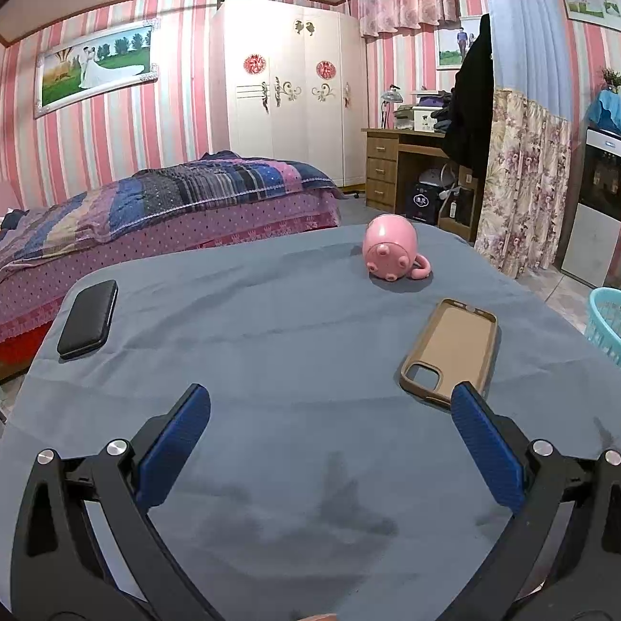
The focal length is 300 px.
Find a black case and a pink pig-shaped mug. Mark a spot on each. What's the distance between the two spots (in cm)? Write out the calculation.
Black case: pixel (89, 318), depth ≈ 30.0 cm
Pink pig-shaped mug: pixel (390, 249), depth ≈ 36.6 cm
Offset in the image plane ≈ 41.0 cm
Depth offset = 36.6 − 30.0 = 6.6 cm
Straight-line distance = √(offset in the image plane² + depth offset²) = √(41.0² + 6.6²) = 41.5 cm
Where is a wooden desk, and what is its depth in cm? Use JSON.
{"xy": [400, 162], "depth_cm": 217.1}
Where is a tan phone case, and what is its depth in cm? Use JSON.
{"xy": [453, 351], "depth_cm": 27.2}
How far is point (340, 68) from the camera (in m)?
2.336
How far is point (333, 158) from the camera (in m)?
2.812
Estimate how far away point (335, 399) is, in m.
0.233
